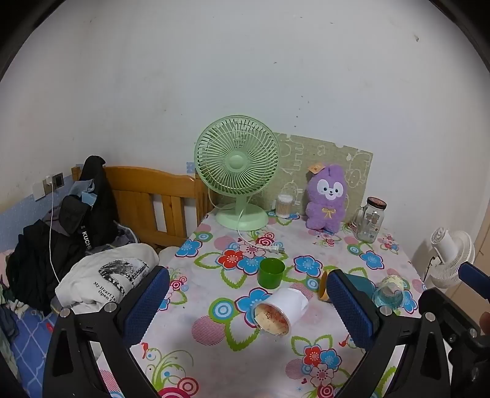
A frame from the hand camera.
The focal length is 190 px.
Is this statement true or false: the white paper cup at (288, 302) is smaller than the purple plush toy at (327, 187) in real life?
(A) false (B) true
Answer:
B
Copying the photo's arrangement of the purple plush toy at (327, 187) and the green fan at (237, 149) onto a shelf, which side would the purple plush toy at (327, 187) occupy, right or left?
(A) right (B) left
Answer:
A
If a camera's view just spans the green cup at (271, 268), would the purple plush toy at (327, 187) at that same distance fit inside it too?
(A) yes (B) no
Answer:
B
To keep a tool well away from the green fan at (237, 149), on which side of the purple plush toy at (327, 187) should it wait, right or left in the image?
(A) left (B) right
Answer:
B
